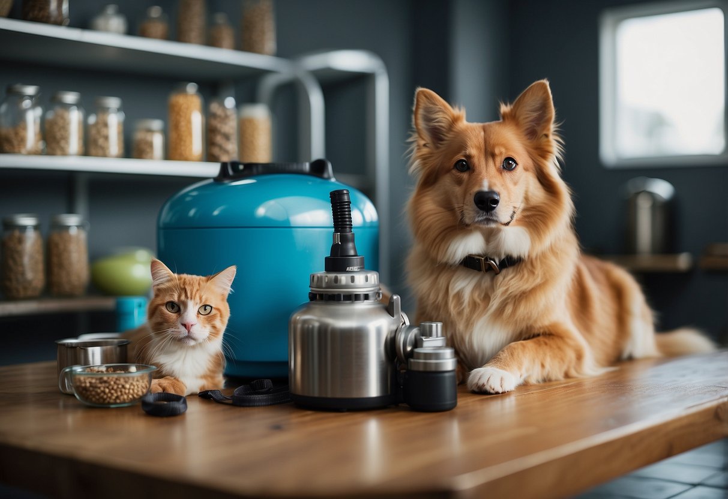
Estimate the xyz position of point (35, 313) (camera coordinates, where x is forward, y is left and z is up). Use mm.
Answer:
(2727, 1232, -242)

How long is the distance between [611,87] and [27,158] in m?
3.67

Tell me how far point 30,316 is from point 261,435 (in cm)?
234

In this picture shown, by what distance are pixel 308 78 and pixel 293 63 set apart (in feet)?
0.35

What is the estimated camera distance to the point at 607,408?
0.96 metres

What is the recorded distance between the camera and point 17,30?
94.0 inches

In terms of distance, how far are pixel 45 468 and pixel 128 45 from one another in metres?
2.22

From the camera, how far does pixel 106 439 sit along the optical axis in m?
0.80

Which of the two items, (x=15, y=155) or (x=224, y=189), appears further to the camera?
(x=15, y=155)

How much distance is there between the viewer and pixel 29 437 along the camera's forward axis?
815 mm

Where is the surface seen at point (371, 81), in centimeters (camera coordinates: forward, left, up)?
(355, -4, 82)

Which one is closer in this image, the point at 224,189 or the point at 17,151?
the point at 224,189

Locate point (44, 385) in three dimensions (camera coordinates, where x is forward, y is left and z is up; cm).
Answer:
(120, 53, -22)

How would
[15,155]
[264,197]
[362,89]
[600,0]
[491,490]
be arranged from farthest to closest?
[600,0], [362,89], [15,155], [264,197], [491,490]

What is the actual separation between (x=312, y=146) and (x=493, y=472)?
2.69 meters

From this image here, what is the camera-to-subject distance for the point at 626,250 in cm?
434

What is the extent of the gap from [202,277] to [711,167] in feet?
13.0

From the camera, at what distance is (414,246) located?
148cm

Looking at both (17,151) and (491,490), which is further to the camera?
(17,151)

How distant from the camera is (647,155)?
462 centimetres

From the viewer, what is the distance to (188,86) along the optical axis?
2.88m

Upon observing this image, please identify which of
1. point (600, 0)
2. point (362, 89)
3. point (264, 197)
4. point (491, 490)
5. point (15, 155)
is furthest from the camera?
point (600, 0)

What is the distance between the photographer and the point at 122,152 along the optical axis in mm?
2744
